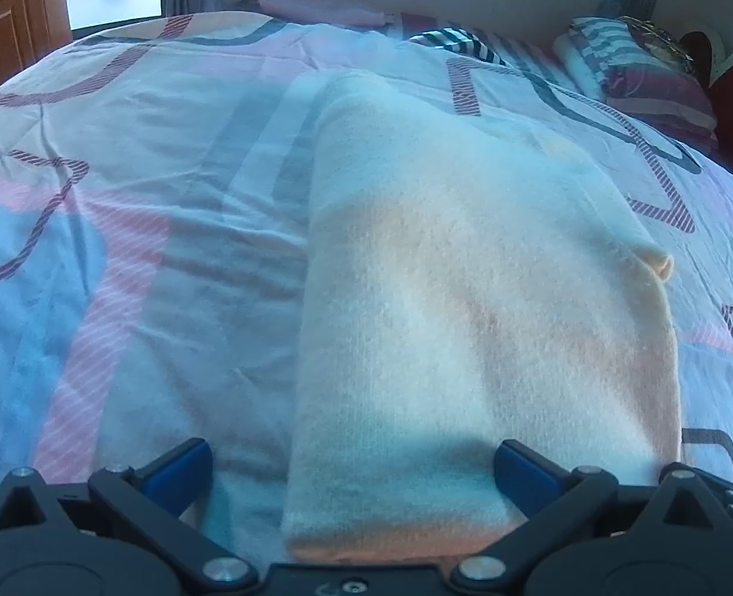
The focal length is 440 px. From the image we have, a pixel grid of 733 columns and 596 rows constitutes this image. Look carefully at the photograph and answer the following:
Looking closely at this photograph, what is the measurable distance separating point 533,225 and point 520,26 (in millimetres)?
1938

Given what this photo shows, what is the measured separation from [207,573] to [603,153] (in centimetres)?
45.4

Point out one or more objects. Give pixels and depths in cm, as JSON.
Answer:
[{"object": "patterned bedspread", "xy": [73, 272], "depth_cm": 17.5}, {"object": "cream knit garment", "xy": [476, 318], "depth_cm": 16.4}]

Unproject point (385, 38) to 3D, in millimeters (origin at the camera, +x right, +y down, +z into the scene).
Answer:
(25, -321, 466)

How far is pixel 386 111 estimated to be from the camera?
0.728 ft

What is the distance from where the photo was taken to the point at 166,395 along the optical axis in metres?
0.148

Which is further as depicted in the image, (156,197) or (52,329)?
(156,197)

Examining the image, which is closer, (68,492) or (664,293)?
(68,492)

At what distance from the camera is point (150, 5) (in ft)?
8.213

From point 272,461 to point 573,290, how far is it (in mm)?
146

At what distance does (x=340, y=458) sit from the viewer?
0.119m

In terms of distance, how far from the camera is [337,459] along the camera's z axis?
11.9 cm

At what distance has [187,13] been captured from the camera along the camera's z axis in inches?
57.79

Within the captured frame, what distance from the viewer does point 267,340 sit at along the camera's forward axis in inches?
6.80

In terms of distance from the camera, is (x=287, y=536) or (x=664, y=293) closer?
(x=287, y=536)

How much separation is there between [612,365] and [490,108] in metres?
0.296

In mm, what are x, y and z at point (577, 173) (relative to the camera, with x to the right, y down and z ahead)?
(134, -82, 247)

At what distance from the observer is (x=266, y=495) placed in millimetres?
133
